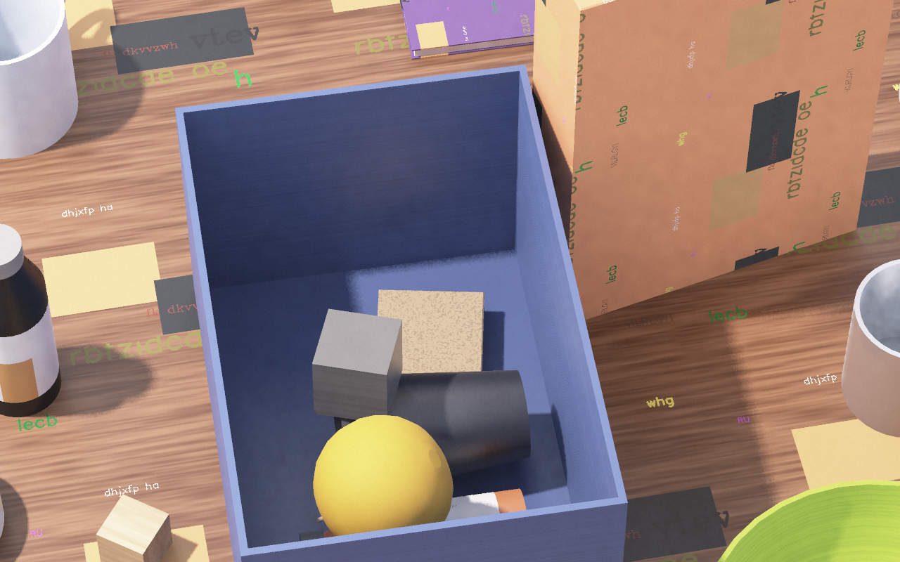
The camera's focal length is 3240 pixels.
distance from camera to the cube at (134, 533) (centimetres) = 182
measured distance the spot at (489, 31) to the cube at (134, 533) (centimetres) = 44
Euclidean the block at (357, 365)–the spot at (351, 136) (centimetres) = 15
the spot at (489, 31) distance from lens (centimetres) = 207
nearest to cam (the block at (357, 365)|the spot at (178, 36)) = block at (357, 365)
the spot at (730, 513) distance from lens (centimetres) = 186
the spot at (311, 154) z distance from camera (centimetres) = 187
